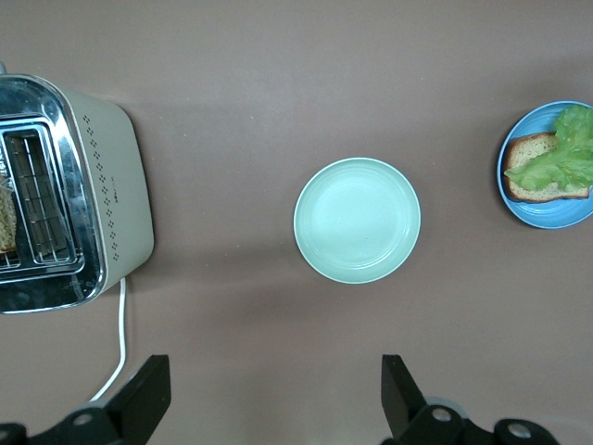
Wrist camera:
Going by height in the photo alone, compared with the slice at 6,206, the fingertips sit lower.
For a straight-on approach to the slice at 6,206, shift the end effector 29.9 cm to the left and 6.5 cm up.
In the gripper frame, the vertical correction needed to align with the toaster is 9.9 cm up.
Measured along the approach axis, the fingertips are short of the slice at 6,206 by 21.7 cm.
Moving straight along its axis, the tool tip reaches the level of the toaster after 21.4 cm.
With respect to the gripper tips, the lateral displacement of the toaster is 22.5 cm to the left.
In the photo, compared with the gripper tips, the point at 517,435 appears lower.
